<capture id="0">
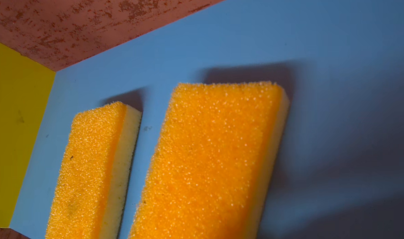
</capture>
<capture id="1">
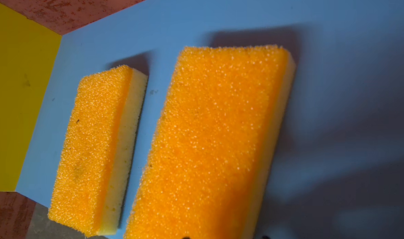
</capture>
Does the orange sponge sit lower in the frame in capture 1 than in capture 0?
no
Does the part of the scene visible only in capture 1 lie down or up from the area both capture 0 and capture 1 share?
down
